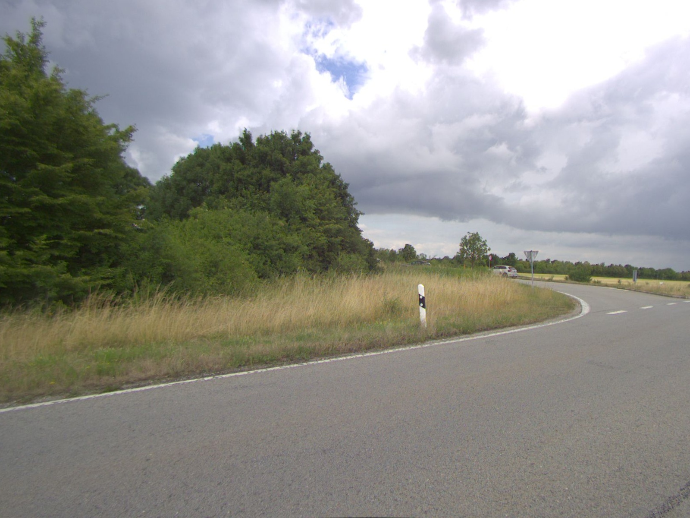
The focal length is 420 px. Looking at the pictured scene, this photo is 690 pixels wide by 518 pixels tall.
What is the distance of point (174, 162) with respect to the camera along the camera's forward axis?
3242 cm

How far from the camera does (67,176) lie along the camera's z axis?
12.2 metres

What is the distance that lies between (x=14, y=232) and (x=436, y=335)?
1177cm

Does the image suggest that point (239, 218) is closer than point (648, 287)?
Yes

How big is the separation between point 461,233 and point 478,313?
57868 mm

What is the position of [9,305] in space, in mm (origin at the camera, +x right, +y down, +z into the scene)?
(-7627, 1014, 10182)

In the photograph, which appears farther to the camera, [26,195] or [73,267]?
[73,267]

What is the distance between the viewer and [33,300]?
10.1 m

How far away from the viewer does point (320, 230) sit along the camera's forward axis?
2432 centimetres

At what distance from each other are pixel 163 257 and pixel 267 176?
16.0 meters

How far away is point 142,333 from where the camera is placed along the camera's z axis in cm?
740

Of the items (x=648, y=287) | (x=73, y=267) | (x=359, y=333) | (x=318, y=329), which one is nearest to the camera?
(x=359, y=333)

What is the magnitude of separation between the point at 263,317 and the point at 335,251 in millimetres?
16146

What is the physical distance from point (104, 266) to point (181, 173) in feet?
70.3

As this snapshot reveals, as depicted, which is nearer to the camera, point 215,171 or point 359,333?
point 359,333

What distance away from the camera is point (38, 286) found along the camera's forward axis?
33.3 feet

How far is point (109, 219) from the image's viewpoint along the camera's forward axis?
11914 millimetres

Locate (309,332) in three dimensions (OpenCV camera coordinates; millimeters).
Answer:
(-658, 1324, 8021)

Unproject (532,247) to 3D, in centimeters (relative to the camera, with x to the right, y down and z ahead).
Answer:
(1071, -61, 2360)

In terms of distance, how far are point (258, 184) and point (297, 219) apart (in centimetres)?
520

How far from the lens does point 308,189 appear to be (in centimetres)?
2622

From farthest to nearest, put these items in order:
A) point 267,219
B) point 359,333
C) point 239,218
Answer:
point 267,219 → point 239,218 → point 359,333

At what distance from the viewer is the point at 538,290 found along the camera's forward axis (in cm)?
2124
